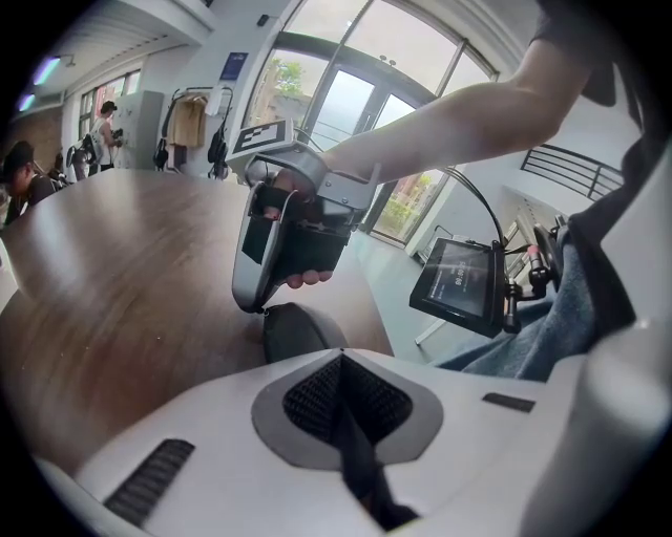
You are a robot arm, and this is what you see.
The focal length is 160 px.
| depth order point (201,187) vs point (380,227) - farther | point (380,227) |
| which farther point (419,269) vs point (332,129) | point (419,269) |
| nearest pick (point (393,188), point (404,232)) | point (393,188) |
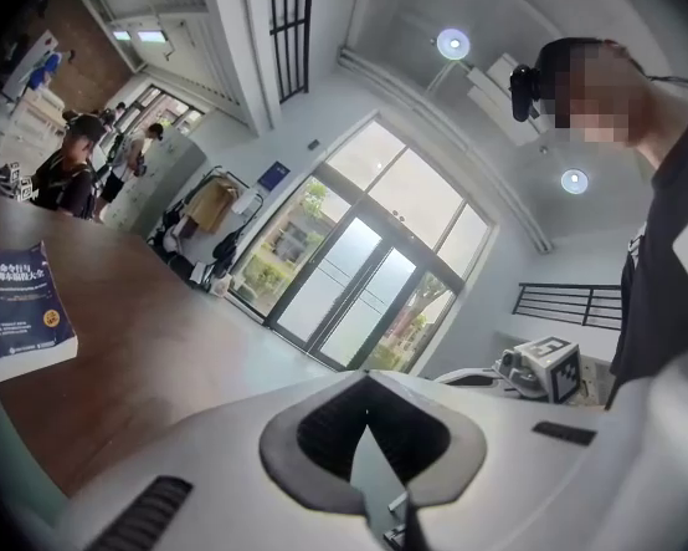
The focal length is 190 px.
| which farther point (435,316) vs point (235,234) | point (435,316) |
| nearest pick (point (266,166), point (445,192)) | point (266,166) |
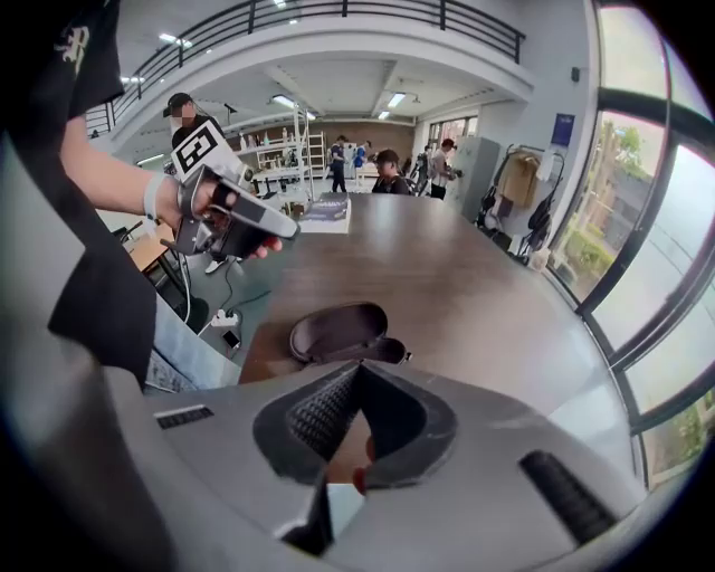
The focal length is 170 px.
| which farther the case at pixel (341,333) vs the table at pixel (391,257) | the table |
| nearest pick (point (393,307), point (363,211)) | point (393,307) |
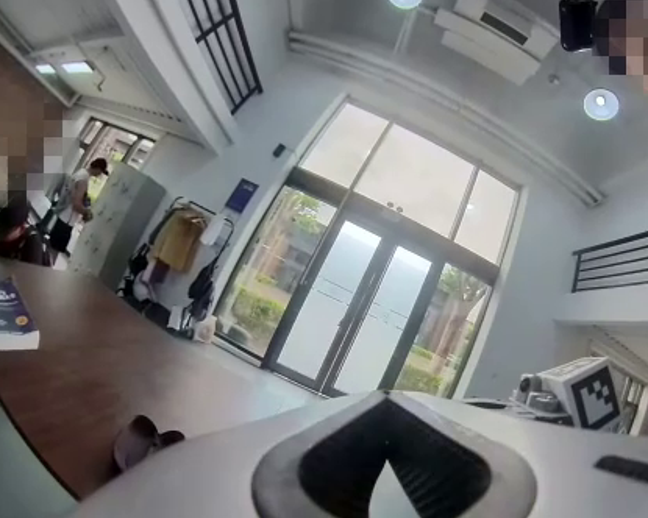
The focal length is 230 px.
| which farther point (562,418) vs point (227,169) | point (227,169) |
